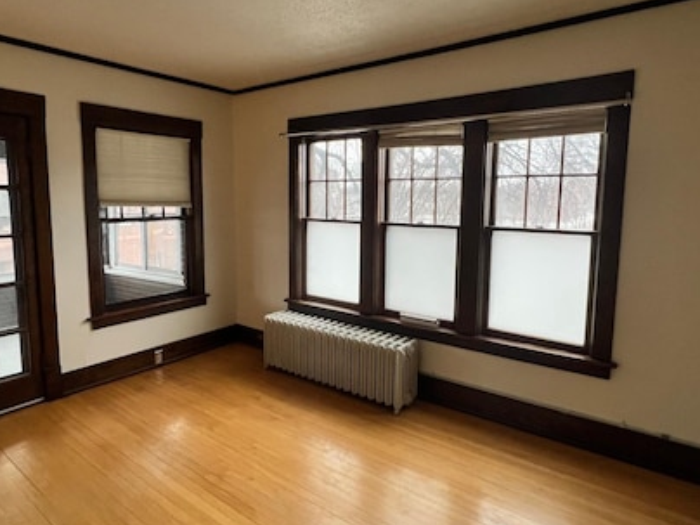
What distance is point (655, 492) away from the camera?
103 inches

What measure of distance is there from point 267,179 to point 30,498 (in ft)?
10.1

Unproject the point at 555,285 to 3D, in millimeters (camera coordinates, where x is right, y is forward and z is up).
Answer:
(1369, 3094, -142)

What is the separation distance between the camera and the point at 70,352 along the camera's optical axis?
11.6ft

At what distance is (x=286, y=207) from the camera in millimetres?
4324

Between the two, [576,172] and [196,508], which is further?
[576,172]

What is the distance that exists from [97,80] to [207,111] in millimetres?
1074

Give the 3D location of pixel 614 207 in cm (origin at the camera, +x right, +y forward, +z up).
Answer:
(157, 276, 34)

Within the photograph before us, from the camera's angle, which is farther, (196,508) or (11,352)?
(11,352)

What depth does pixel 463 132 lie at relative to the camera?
10.6ft

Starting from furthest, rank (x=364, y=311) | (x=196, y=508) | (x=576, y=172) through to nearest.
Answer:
(x=364, y=311)
(x=576, y=172)
(x=196, y=508)

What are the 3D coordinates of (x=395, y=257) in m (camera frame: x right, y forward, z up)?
(0.37, 3.77, 0.05)

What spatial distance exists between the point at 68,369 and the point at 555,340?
369 cm

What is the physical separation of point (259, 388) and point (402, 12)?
3.03 m

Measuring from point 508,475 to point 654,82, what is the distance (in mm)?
2405

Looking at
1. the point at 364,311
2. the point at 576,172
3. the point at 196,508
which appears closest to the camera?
the point at 196,508

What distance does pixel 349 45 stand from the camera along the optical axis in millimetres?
3235

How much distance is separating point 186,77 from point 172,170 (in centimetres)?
88

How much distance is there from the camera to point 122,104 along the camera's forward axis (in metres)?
3.64

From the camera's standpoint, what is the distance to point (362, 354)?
358 cm

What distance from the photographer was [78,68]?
3.33 m

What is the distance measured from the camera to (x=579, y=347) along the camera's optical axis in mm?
3020

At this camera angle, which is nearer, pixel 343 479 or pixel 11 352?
pixel 343 479
